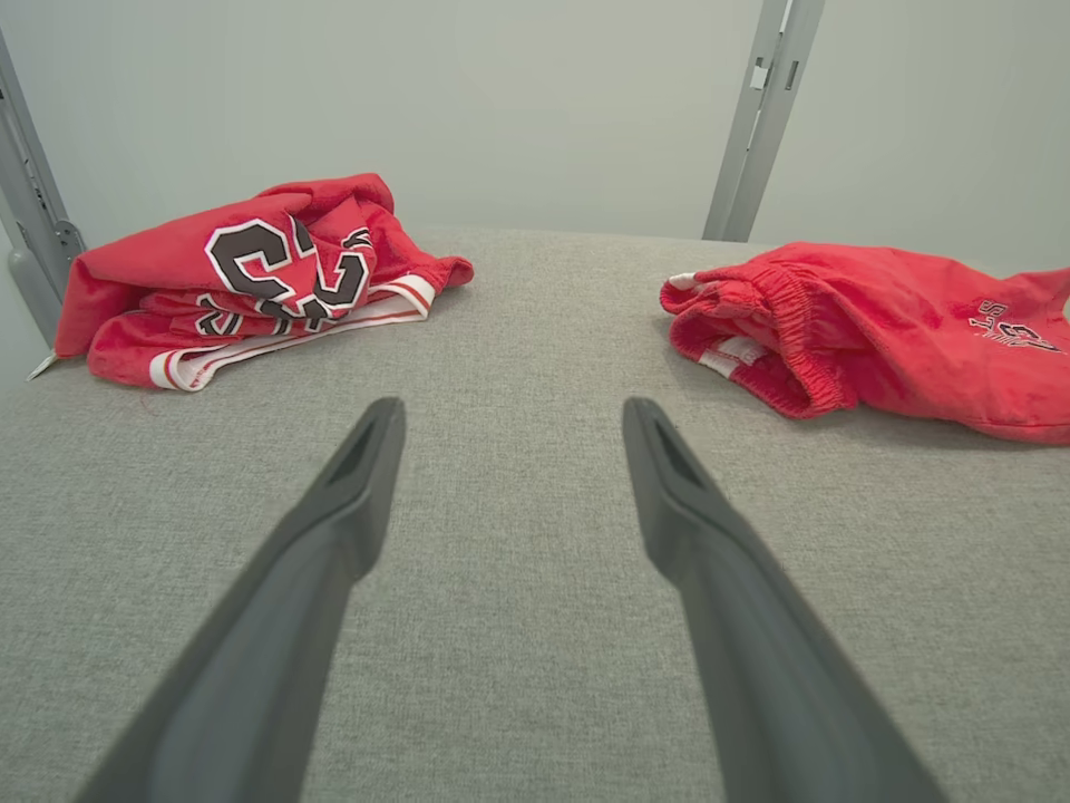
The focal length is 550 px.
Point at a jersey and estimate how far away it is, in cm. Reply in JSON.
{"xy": [230, 291], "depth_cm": 28.8}
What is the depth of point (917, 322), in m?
0.272
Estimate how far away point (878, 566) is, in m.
0.229
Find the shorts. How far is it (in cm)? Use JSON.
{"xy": [898, 336], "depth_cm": 26.6}
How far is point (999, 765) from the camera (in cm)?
18.2
